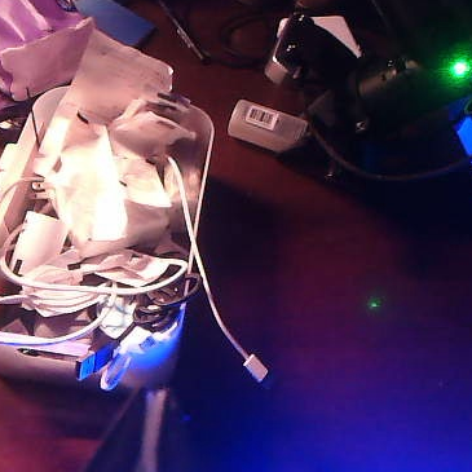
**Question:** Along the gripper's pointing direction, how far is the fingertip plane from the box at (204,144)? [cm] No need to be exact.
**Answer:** 38 cm

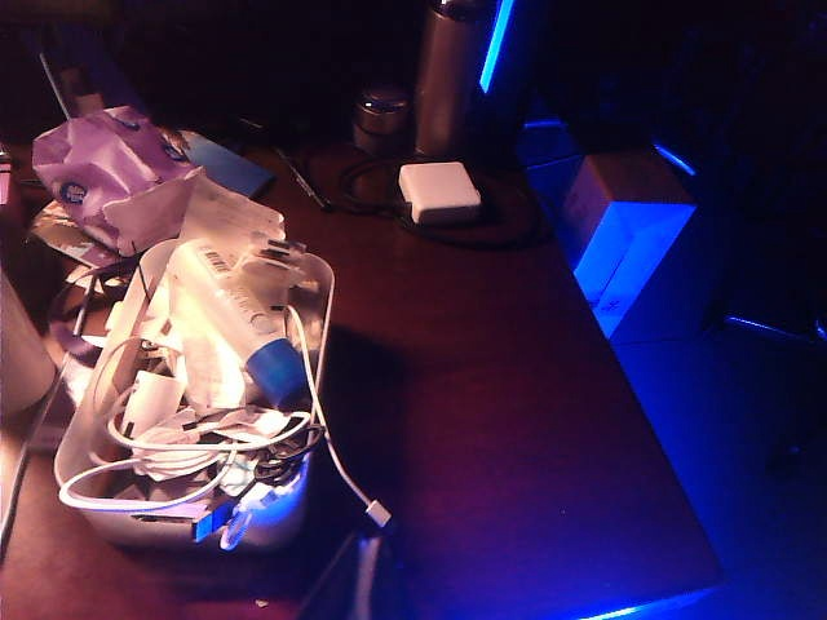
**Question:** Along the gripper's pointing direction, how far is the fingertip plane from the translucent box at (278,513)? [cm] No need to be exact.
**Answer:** 20 cm

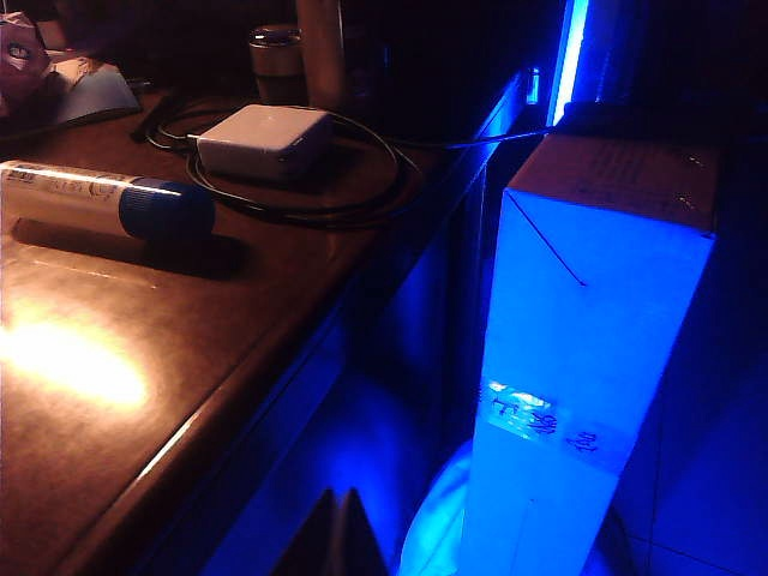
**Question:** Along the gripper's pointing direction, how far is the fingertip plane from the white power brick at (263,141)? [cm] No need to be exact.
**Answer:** 34 cm

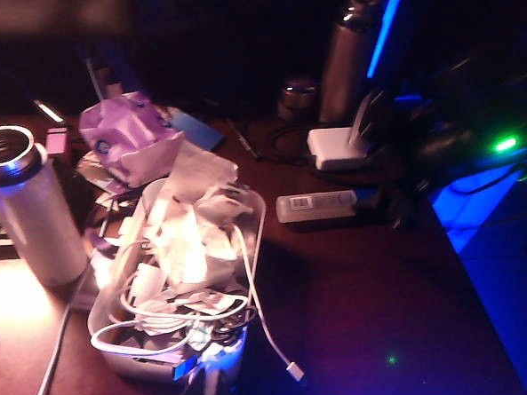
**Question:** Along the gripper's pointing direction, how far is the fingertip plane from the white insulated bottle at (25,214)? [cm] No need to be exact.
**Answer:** 28 cm

